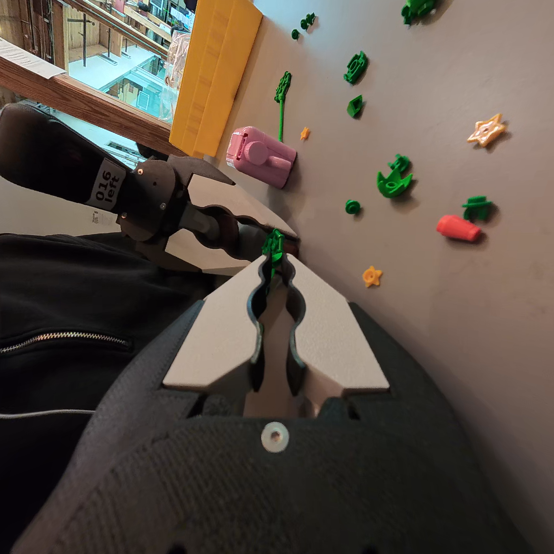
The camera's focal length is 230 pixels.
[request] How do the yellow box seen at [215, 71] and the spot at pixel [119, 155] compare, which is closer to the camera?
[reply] The yellow box seen at [215, 71].
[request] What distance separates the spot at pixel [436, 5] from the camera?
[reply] 11.0 centimetres.
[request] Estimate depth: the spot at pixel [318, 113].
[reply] 18.4 centimetres.
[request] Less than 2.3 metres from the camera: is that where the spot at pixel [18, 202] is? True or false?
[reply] False.
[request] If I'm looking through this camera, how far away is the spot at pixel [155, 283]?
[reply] 34.1 centimetres.
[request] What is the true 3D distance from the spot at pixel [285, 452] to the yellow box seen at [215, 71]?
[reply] 59.5 centimetres.
